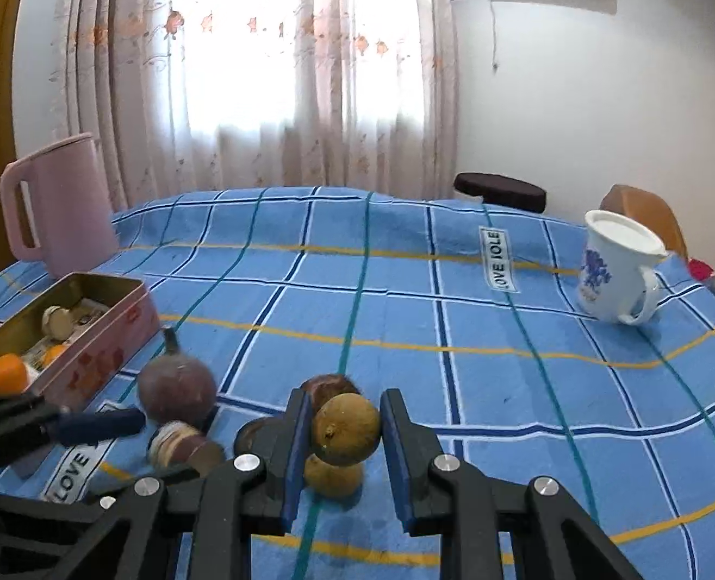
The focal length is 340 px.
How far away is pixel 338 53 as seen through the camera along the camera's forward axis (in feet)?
4.256

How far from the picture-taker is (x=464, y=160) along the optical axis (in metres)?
2.348

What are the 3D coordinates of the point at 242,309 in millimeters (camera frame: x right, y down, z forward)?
(-106, 17, 296)

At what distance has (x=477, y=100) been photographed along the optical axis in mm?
2089

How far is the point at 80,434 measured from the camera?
0.111 m

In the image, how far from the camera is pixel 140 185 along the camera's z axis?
92.8 cm

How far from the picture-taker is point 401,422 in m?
0.098

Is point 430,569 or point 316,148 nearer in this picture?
point 430,569

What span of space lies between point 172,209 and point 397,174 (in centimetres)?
175.7

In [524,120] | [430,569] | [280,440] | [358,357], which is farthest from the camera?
[524,120]

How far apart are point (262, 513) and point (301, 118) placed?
1512mm

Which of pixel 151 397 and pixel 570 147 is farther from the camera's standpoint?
pixel 570 147

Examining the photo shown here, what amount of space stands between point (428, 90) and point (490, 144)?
64.4 cm

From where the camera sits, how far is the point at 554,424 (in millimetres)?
175

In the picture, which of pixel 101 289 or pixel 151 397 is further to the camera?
pixel 101 289

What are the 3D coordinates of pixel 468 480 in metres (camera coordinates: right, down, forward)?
(0.028, 0.046, 0.069)

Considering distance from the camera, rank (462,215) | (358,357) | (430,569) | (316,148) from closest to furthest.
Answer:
(430,569) < (358,357) < (462,215) < (316,148)

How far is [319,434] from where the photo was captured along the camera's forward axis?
0.341ft

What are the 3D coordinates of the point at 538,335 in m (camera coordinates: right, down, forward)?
(0.160, 0.038, 0.263)

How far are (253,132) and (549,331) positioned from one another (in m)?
1.286

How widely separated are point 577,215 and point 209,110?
229.5 centimetres

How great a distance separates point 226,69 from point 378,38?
3.086 feet

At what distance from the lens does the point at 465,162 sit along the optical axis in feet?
7.712
